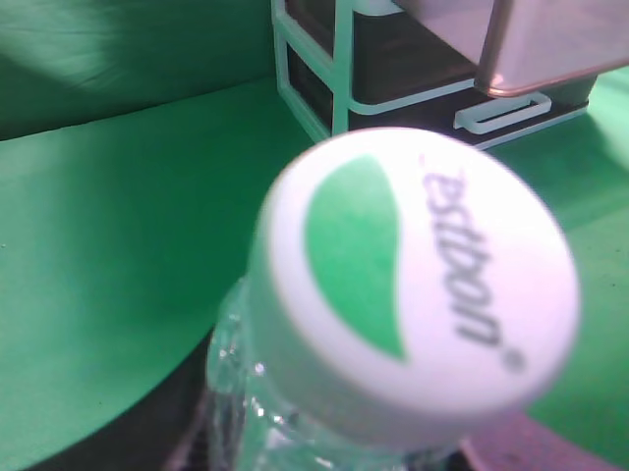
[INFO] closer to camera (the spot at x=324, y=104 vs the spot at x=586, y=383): the spot at x=586, y=383
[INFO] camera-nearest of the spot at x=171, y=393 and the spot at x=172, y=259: the spot at x=171, y=393
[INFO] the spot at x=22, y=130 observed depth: 22 in
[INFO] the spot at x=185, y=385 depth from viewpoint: 3 in
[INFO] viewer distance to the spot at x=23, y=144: 23 in
